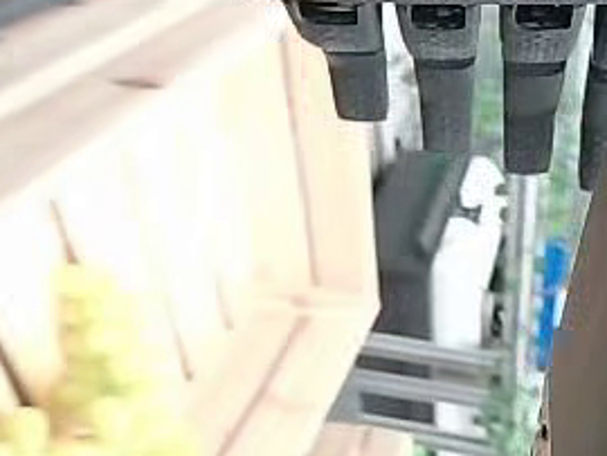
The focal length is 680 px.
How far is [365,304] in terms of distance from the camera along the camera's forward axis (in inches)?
28.76

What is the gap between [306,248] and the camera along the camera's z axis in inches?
27.94

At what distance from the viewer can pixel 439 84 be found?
0.155 meters

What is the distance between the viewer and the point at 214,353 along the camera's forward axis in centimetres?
70.6

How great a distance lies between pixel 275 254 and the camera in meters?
0.724

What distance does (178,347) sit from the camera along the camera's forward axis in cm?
64.0

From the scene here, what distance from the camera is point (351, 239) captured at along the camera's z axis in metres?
0.684

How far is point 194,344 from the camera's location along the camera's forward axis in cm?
66.7

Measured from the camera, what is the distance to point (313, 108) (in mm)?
609
